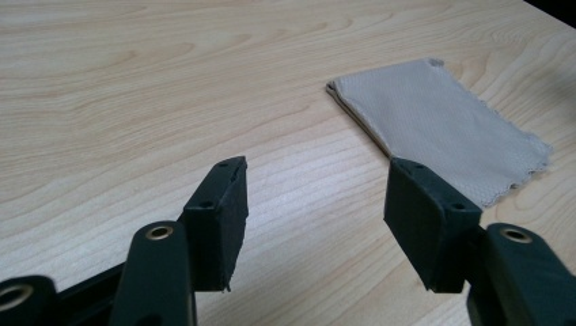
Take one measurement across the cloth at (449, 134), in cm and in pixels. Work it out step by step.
Real size ≈ 13.3 cm
Opposite edges: (368, 71), (513, 185)
Size in the image = √((513 − 368)² + (185 − 71)²) = 184 px
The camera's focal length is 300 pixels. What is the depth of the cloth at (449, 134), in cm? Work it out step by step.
Distance = focal length × real size / size in the image = 300 × 13.3 / 184 = 21.7 cm
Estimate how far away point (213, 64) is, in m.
0.221
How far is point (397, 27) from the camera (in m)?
0.314
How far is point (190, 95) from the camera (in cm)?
19.7
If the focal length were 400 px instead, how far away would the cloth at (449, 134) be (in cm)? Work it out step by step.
Distance = focal length × real size / size in the image = 400 × 13.3 / 184 = 28.9 cm
